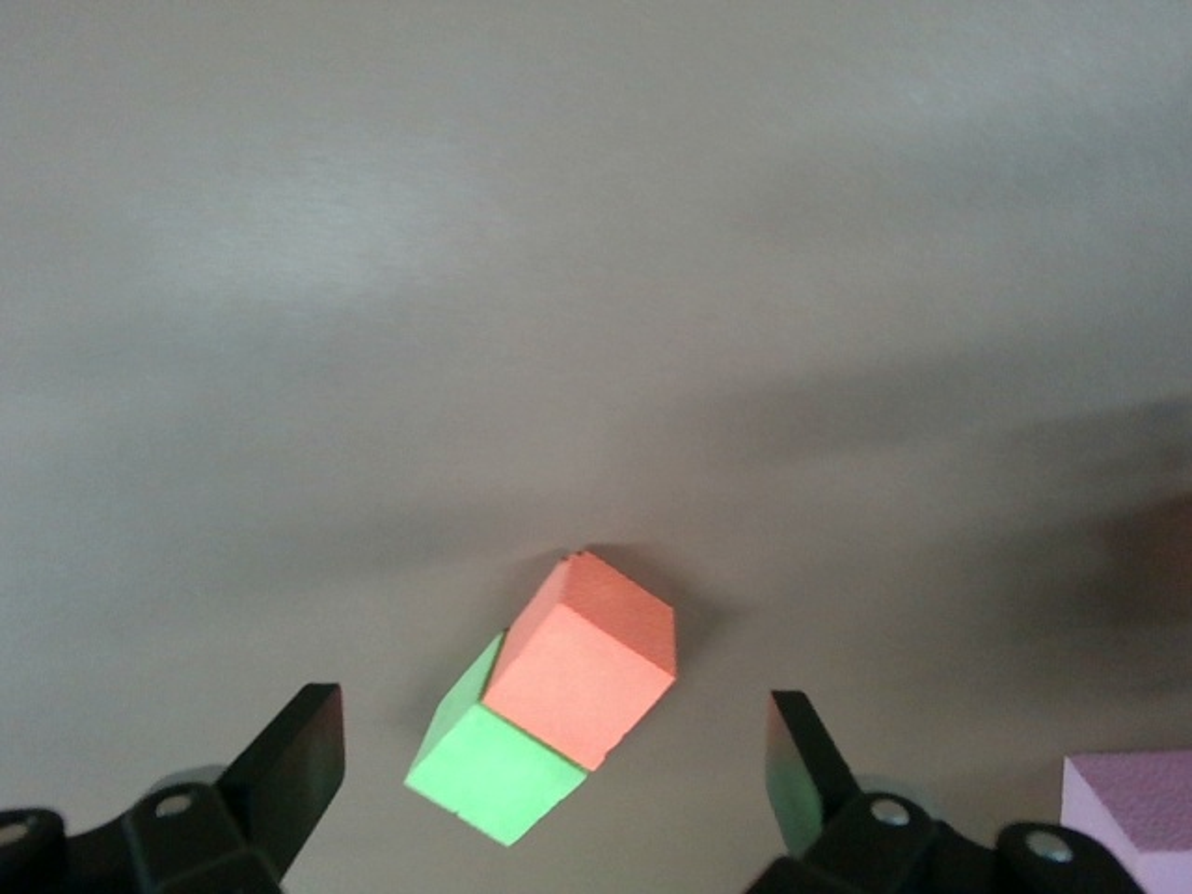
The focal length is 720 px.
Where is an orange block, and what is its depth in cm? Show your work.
Pixel: (585, 662)
Edges: (535, 737), (639, 586)
Apparent span = √((639 − 535)² + (737 − 586)²) = 183 px
Real span ≈ 8.2 cm
Distance from the camera = focal length × real span ÷ apparent span = 720 × 8.2 ÷ 183 = 32.3 cm
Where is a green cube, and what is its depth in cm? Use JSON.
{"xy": [487, 772], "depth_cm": 32.2}
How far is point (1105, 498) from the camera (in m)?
0.318
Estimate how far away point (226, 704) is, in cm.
40.0
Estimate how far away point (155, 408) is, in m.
0.345
